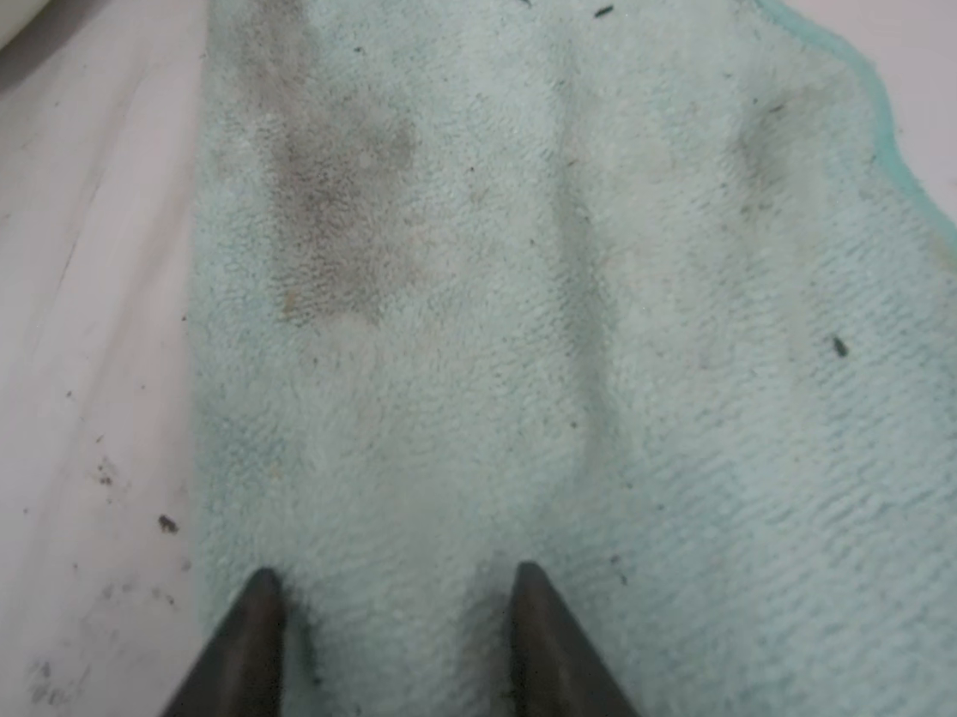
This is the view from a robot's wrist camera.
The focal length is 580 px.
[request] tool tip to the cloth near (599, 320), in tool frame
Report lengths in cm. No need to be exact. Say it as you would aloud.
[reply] Four centimetres right, then three centimetres up, then three centimetres forward.
